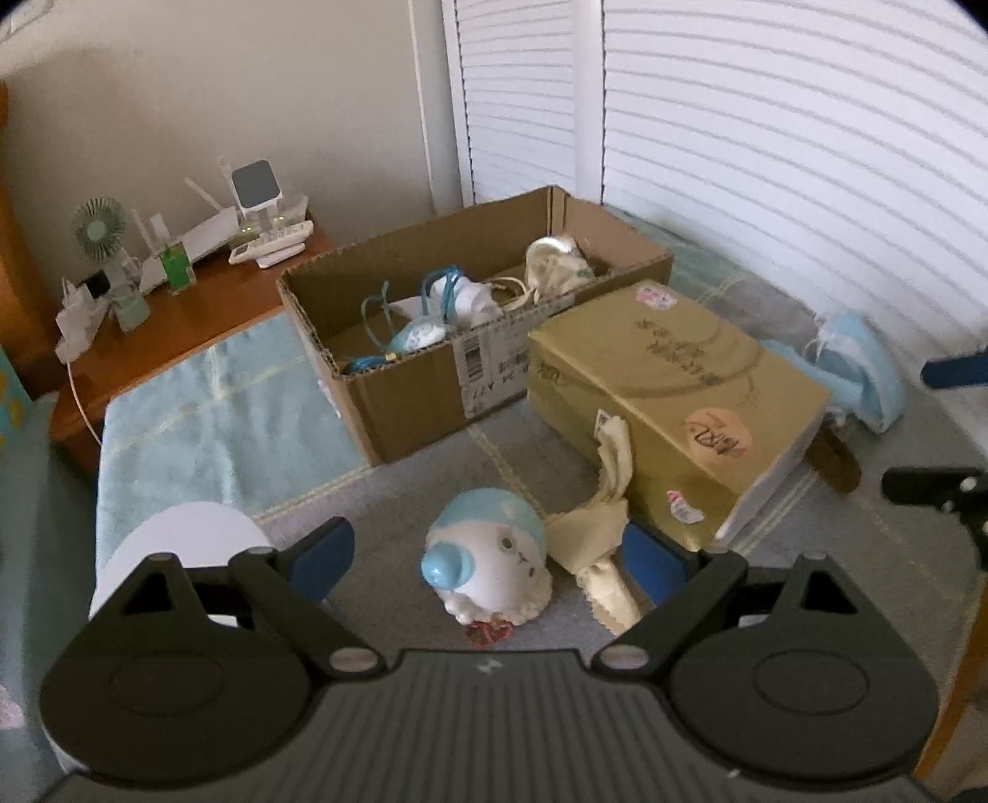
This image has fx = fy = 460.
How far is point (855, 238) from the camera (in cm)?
26.4
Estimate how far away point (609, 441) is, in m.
0.199
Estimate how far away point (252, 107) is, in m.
0.615
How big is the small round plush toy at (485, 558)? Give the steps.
Real size ≈ 5.0 cm
Endpoints: (485, 488), (485, 621)
Size in the image = 621 - 488 = 133 px
